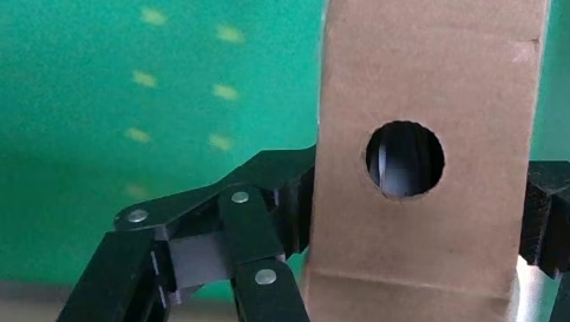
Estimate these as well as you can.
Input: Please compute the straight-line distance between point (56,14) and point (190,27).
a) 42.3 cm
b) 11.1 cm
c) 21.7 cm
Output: b
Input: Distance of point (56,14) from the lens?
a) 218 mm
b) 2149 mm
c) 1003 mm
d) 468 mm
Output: d
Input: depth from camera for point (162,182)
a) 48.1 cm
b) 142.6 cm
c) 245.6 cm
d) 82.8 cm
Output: a
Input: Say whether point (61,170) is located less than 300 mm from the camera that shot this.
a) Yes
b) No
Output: b
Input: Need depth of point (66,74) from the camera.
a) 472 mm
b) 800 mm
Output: a
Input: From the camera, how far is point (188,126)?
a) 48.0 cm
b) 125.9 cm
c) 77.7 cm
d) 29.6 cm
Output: a
